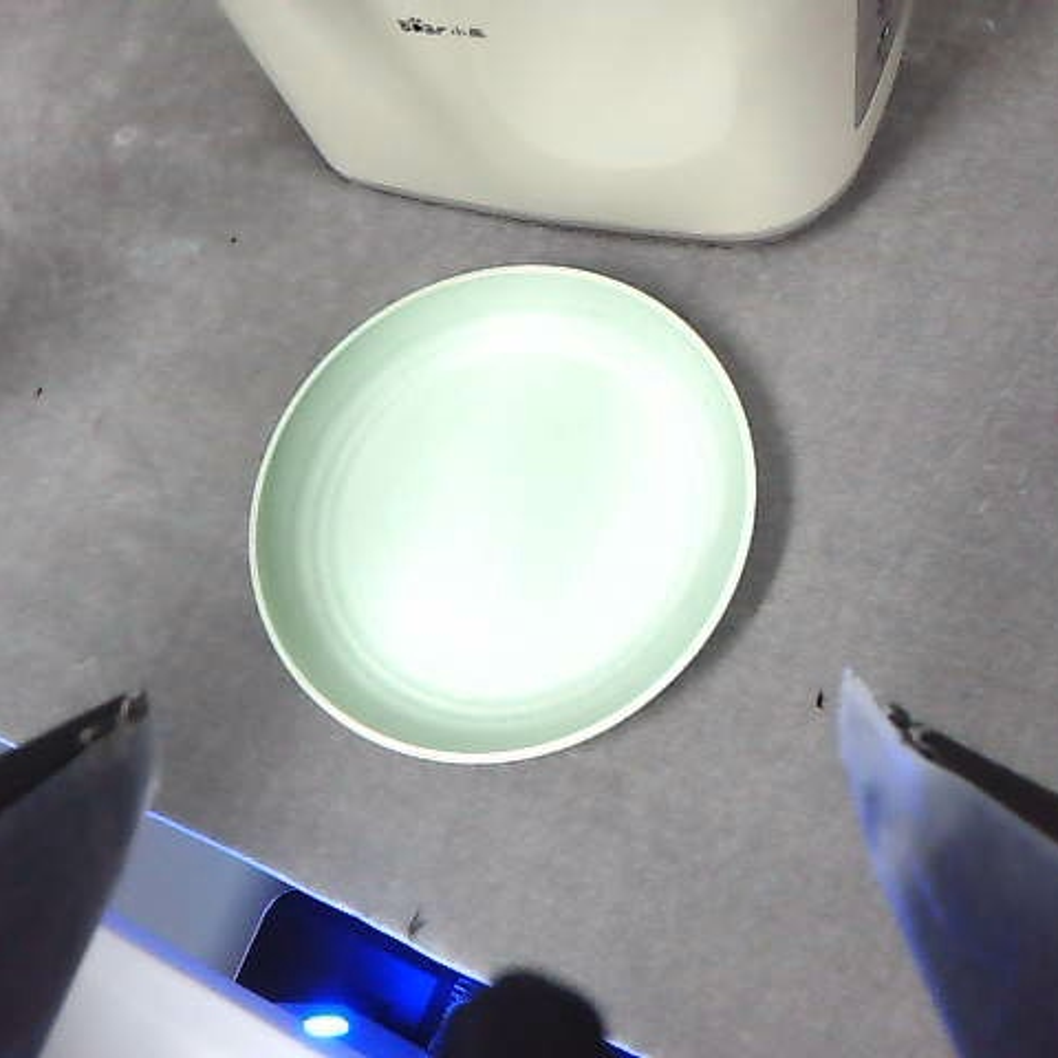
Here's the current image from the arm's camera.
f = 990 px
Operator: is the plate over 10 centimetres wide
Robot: Yes.
